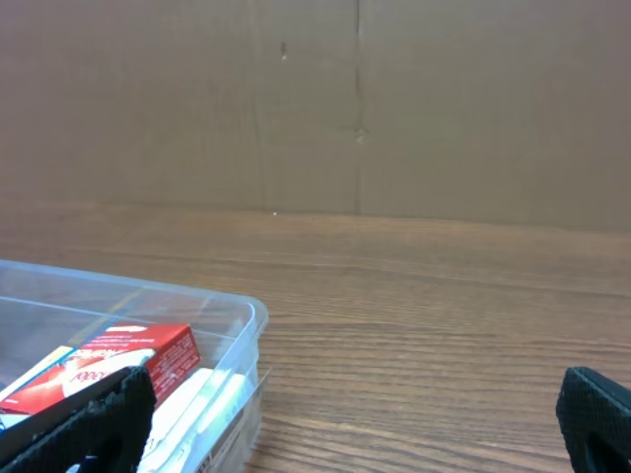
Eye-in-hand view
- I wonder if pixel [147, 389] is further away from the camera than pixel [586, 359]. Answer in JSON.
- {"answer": false}
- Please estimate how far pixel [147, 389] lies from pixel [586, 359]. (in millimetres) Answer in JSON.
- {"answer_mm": 370}
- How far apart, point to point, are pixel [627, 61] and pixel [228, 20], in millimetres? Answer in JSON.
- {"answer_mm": 501}
